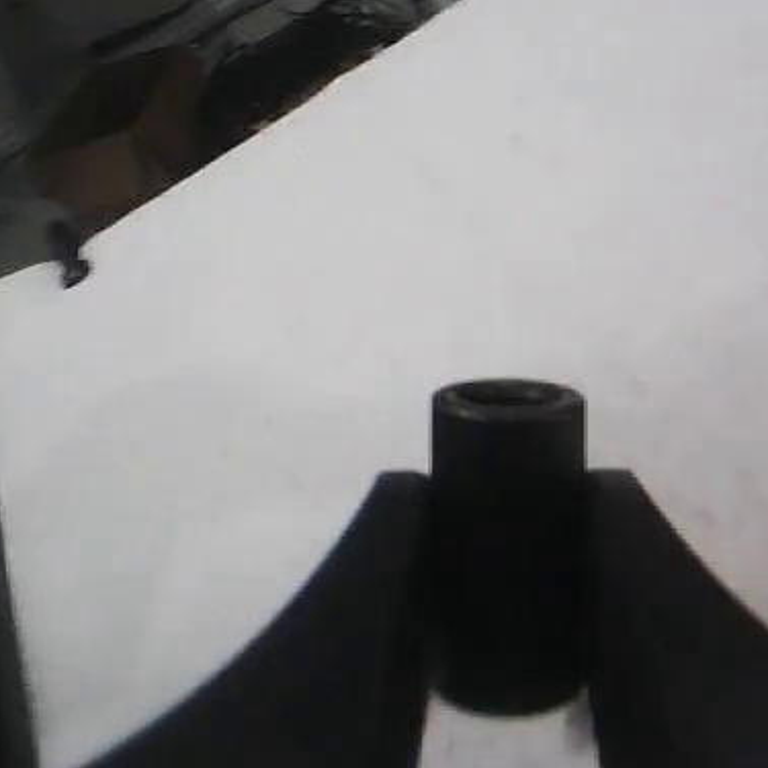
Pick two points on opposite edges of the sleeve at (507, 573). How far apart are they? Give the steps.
True size ≈ 3.5 cm
Edges: (507, 379), (507, 715)
Apparent size = 715 − 379 = 336 px
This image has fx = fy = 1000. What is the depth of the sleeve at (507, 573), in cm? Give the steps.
Distance from the camera = focal length × true size ÷ apparent size = 1000 × 3.5 ÷ 336 = 10.4 cm
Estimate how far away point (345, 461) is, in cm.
48.0
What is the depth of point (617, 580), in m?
0.09
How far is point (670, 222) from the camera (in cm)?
51.0
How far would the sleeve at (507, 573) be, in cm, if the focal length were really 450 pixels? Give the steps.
Distance from the camera = focal length × true size ÷ apparent size = 450 × 3.5 ÷ 336 = 4.7 cm
